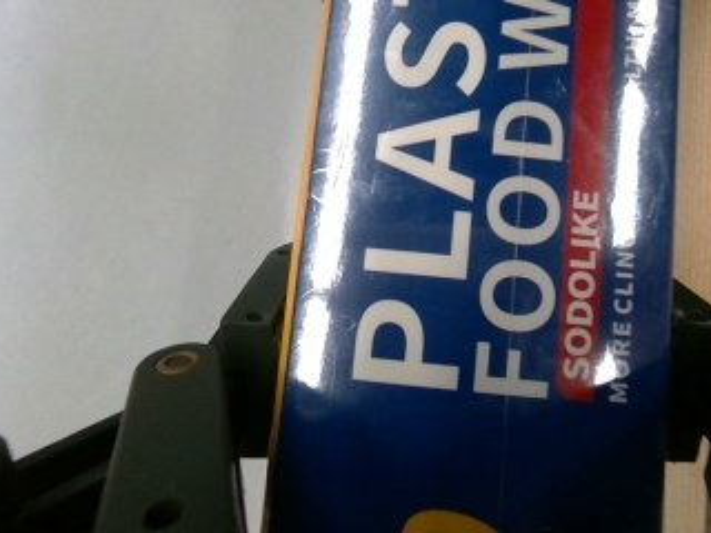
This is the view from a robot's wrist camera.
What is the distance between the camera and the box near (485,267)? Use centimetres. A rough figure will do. ~7 centimetres
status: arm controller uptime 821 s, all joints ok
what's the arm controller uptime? 821 s
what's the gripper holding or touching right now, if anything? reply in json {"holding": "blue box of plastic food wrap"}
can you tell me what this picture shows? a close-up of a shiny blue box with big white lettering and a red stripe, sitting between dark gripper fingers over a pale surface and some light wood.
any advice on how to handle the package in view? grip it gently by its sides so the cardboard doesn't get crushed.
